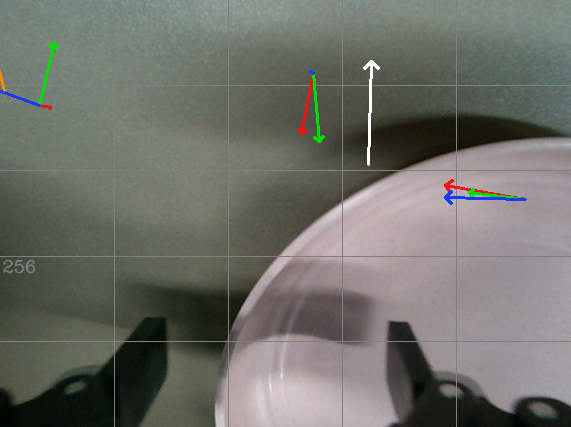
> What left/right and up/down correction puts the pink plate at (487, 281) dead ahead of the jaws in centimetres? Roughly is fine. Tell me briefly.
Go 7cm to the right and 3cm up.
